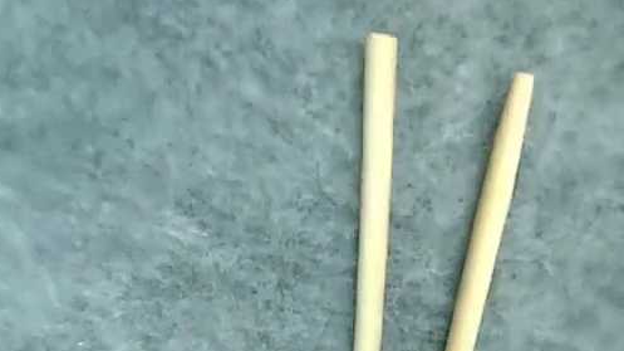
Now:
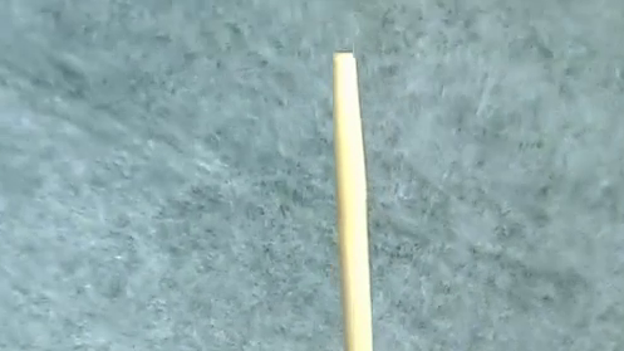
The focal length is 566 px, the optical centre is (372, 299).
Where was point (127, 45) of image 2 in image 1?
[66, 83]
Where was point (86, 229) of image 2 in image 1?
[38, 312]
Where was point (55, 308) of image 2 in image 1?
out of view
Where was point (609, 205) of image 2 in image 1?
out of view
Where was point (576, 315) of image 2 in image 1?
out of view
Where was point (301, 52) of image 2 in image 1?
[299, 88]
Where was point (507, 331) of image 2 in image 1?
out of view
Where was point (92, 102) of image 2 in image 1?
[29, 158]
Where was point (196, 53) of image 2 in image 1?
[157, 92]
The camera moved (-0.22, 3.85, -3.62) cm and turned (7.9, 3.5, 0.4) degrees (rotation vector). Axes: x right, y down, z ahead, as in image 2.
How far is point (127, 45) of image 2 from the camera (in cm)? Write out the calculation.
In image 1: (66, 83)
Lens distortion: small
With the camera's turn undone = (66, 83) rotated by (-7.9, -3.5, -0.4) degrees = (33, 165)
Disparity in y = 165 - 45 = 120 px
Pixels from centre = 165 - 299 = -134 px
Depth = (focal length * move down - pixels from centre * move ahead) / disparity = (566 * 3.85 - (-134) * (-3.62)) / 120 = (2179.1 - 485.08) / 120 = 1694.02 / 120 = 14.1 cm
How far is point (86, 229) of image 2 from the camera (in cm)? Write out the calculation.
In image 1: (38, 312)
Lens distortion: small
With the camera's turn undone = (38, 312) rotated by (-7.9, -3.5, -0.4) degrees = (-15, 396)
Disparity in y = 396 - 229 = 167 px
Pixels from centre = 396 - 299 = 97 px
Depth = (focal length * move down - pixels from centre * move ahead) / disparity = (566 * 3.85 - 97 * (-3.62)) / 167 = (2179.1 - (-351.14)) / 167 = 2530.24 / 167 = 15.2 cm
